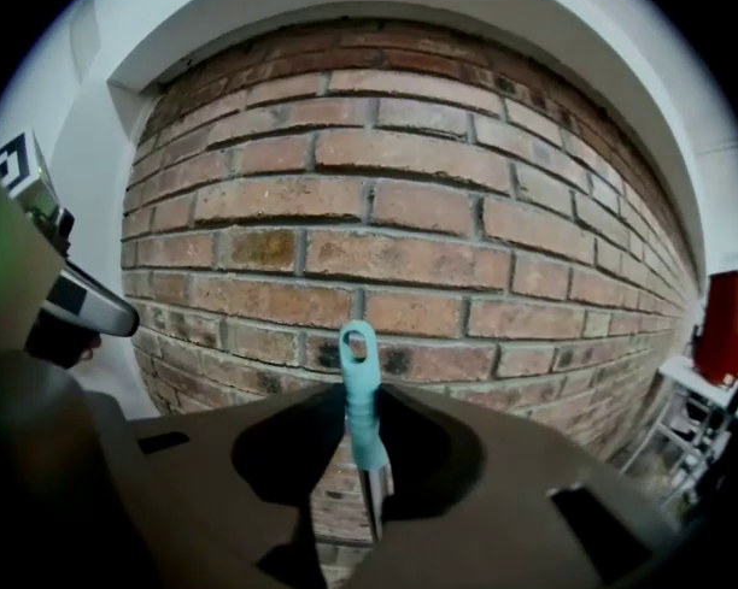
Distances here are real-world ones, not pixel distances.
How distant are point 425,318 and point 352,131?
0.23 meters

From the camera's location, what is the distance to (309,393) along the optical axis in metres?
0.09

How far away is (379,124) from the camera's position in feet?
0.53

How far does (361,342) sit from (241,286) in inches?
6.22

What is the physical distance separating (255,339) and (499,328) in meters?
0.30

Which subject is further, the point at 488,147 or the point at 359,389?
the point at 488,147

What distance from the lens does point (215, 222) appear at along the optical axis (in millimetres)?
181

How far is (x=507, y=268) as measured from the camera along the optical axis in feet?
0.60

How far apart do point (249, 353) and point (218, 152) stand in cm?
28.0

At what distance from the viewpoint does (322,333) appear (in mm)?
199

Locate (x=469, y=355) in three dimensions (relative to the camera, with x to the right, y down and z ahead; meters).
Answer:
(0.122, 0.075, 0.200)

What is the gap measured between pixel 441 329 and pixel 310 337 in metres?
0.15

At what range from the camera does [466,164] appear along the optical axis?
166mm

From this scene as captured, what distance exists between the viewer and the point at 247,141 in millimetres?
164

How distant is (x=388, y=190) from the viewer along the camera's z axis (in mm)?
174

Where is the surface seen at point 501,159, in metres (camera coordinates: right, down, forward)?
(0.161, -0.163, 0.162)

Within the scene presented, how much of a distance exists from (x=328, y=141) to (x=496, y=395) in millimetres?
389

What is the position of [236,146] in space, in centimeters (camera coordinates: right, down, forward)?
(-17.2, -19.4, 16.5)

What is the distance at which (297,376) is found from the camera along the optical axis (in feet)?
0.69

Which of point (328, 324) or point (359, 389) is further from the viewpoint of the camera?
point (328, 324)

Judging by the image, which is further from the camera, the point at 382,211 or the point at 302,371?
the point at 302,371
